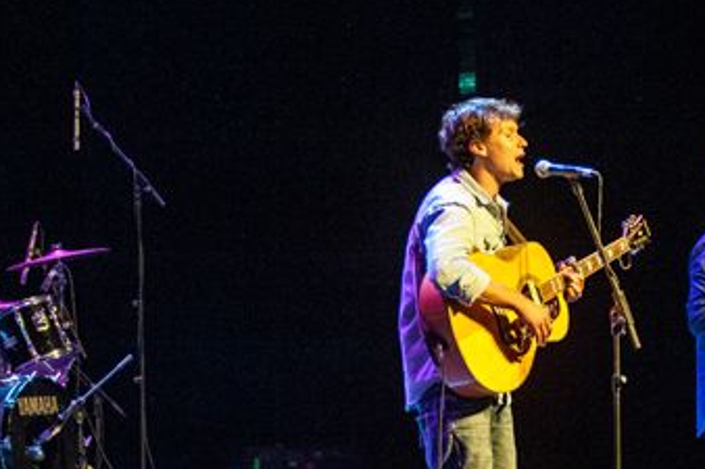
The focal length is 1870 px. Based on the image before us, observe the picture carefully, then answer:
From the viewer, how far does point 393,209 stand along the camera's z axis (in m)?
12.5

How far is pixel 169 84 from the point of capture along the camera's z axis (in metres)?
12.6

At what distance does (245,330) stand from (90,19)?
2.29 meters

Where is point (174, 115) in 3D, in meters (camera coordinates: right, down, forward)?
(-1.18, -0.78, 12.59)

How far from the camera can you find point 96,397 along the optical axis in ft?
35.5

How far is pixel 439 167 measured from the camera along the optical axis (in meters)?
12.4

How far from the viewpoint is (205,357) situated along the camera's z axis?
498 inches

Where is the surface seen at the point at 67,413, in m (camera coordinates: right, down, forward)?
(-1.57, 0.99, 10.41)

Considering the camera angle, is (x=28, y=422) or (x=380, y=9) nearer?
(x=28, y=422)

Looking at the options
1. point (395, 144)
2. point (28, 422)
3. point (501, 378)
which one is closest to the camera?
point (501, 378)

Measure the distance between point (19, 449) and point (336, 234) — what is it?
3096 mm

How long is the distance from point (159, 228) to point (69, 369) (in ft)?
7.38

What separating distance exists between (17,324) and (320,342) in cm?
258

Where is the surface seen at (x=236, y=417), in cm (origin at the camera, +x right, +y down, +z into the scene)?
(-78, 124, 1261)

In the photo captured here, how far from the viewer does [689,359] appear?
1172 centimetres

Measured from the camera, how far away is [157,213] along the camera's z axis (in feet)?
41.4

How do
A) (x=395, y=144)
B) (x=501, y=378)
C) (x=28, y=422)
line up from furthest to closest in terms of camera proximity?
(x=395, y=144) → (x=28, y=422) → (x=501, y=378)

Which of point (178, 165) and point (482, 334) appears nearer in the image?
point (482, 334)

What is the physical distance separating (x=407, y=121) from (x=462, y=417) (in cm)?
613

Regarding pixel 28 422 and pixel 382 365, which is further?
pixel 382 365

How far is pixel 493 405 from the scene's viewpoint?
6473 mm

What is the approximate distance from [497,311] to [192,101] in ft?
20.7

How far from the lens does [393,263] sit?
12.5 metres
